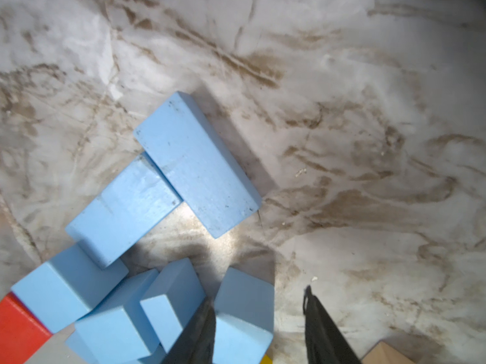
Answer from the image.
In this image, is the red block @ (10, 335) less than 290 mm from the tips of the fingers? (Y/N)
Y

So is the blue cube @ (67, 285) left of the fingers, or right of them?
Going by the photo, left.

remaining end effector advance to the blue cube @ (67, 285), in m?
Around 0.008 m forward.

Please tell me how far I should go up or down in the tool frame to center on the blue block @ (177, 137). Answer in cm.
Shift 6.2 cm up.

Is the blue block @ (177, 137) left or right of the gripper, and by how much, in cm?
Looks like 3.8 cm left.

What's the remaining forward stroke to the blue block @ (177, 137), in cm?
Close to 3.2 cm.

